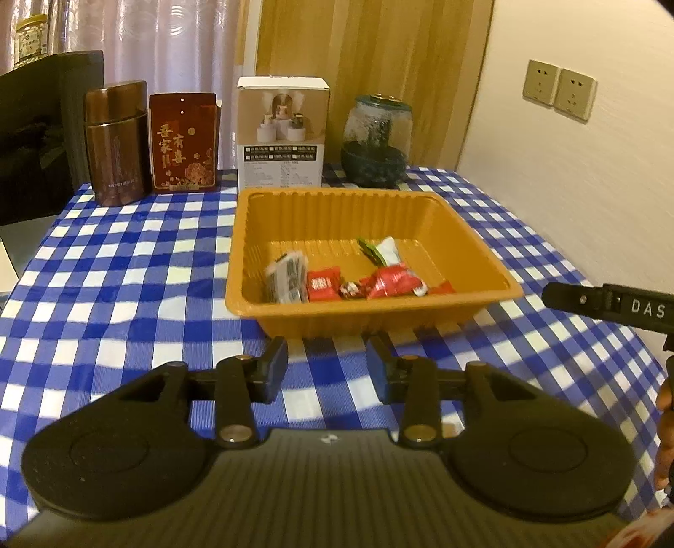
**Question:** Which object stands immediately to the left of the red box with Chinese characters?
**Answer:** A brown metallic cylindrical container stands immediately to the left of the red box.

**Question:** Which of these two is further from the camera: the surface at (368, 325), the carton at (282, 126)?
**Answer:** carton at (282, 126)

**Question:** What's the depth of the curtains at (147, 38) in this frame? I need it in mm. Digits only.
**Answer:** 901

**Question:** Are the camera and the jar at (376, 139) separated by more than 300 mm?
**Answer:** yes

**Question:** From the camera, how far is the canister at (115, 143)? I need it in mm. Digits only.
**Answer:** 368

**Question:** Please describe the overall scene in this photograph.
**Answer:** A table covered with a blue and white checked cloth stands beside a pale wall, with a yellow-orange plastic tray holding several small wrapped items on it. Behind the tray are a brown metallic container, a red box with Chinese characters, a white and beige box and a glass container with a dark lower part. Black gripper jaws extend into the view from the bottom edge.

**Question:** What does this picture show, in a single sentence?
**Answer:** The picture shows a black two-jawed gripper in front of a tabletop that holds an open plastic tray of small packets, with boxes and containers standing behind it.

